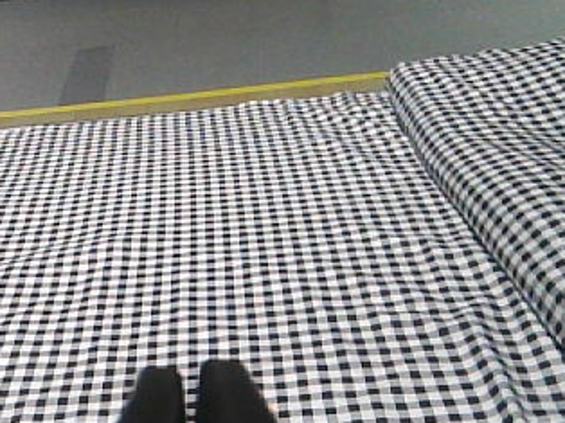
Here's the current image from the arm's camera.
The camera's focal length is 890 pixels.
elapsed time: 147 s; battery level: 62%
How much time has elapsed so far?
147 seconds have elapsed.
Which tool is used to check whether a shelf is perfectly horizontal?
A spirit level
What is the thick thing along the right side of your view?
It is a folded-over part of the checked cloth.
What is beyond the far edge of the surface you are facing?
A plain grey floor
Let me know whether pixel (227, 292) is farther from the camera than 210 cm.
No.
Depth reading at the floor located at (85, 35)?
About 368.4 cm.
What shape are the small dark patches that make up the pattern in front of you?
They are small squares.
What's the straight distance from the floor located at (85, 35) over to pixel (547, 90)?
About 277.1 cm.
